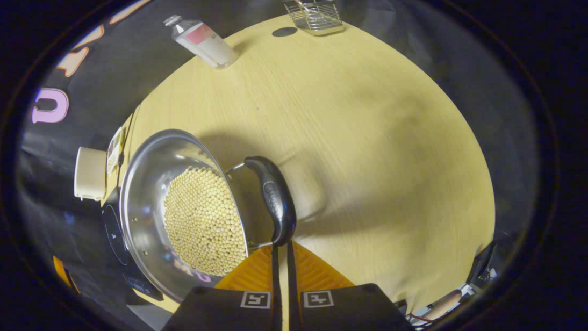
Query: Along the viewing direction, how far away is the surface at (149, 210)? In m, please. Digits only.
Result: 0.227
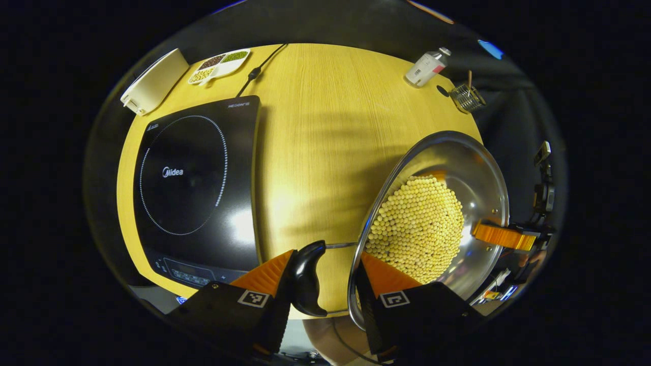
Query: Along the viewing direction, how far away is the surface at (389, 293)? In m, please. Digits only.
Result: 0.063
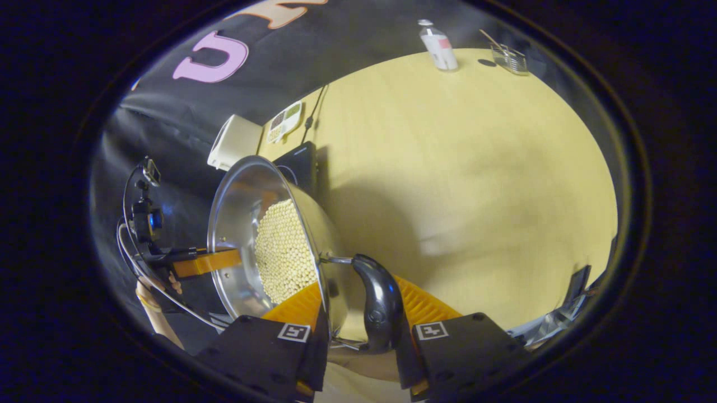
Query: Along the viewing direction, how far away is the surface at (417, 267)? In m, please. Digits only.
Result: 0.247
